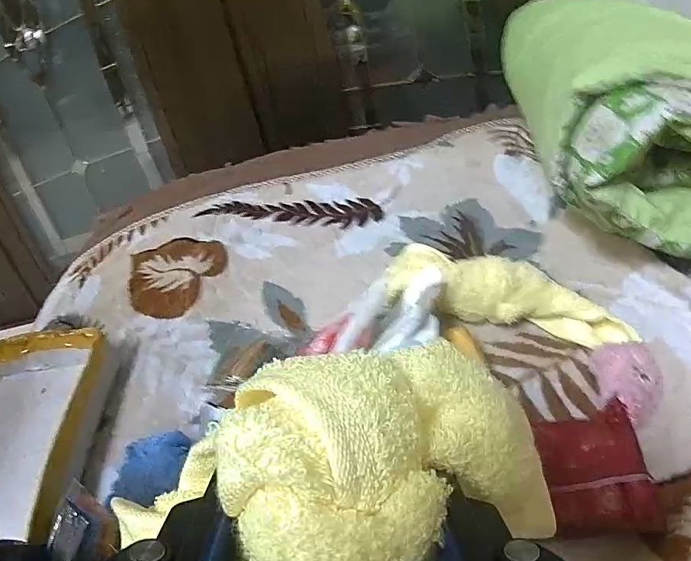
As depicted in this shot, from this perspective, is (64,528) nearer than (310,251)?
Yes

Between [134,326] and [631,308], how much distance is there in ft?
1.375

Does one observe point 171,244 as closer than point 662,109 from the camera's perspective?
No

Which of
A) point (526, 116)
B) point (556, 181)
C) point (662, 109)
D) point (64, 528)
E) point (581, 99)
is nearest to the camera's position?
point (64, 528)

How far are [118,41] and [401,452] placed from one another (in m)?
1.081

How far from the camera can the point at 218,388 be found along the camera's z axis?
1.100ft

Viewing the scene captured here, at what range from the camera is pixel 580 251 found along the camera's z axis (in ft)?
1.237

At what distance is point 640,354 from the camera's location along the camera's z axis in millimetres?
259

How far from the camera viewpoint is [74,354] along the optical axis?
37.1 centimetres

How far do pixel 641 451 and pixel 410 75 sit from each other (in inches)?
34.97

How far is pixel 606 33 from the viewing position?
318mm

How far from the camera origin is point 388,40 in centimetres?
90.4

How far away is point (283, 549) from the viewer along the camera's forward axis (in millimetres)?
76

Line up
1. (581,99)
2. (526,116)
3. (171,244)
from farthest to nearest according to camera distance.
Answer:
1. (171,244)
2. (526,116)
3. (581,99)

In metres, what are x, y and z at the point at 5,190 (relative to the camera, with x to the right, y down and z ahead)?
(-0.921, -0.277, 1.057)

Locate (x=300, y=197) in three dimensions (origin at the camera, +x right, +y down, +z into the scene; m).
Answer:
(-0.051, -0.096, 0.546)

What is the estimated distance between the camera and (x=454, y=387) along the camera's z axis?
0.098m

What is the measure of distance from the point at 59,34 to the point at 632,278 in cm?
114.5

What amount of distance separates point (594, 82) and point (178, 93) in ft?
2.884

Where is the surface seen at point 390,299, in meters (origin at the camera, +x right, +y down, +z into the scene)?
(0.031, 0.013, 0.329)

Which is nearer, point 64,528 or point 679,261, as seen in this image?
point 64,528

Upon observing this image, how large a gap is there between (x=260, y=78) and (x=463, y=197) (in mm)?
632

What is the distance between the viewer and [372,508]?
0.080m
